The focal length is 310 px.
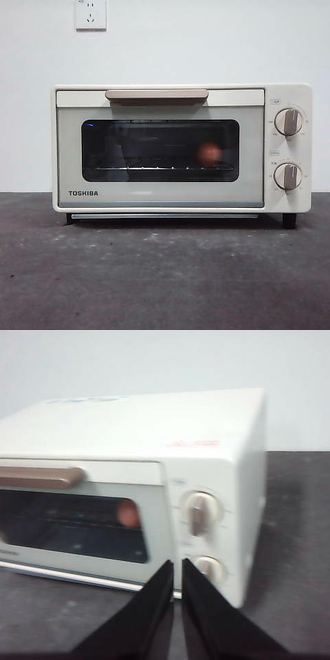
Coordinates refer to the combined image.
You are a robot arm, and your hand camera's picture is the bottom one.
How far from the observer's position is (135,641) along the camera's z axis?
0.069m

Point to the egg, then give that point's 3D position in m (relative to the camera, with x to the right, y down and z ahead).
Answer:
[129, 513], at (-0.040, 0.021, 0.351)

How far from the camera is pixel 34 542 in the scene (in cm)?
48.9

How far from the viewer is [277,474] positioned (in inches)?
23.66

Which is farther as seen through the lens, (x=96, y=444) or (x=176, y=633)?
(x=176, y=633)

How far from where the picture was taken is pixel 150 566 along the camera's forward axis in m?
0.344

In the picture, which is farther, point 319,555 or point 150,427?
point 319,555

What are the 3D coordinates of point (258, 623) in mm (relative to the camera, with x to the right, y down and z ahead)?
(102, 140, 335)

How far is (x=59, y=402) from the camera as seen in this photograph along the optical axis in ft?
1.570

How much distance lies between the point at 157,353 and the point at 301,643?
0.585 metres

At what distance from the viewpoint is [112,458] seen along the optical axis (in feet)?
0.909

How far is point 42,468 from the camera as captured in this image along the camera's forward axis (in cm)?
30.6

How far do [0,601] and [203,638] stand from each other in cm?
43.4

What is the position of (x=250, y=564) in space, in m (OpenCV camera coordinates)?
(0.096, 0.078, 0.348)

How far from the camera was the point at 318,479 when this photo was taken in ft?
1.852

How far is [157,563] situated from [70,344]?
58.1 cm

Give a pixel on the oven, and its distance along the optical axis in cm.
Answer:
(121, 433), 31.8 cm

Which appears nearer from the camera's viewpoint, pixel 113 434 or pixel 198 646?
pixel 198 646

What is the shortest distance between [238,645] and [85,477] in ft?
0.835
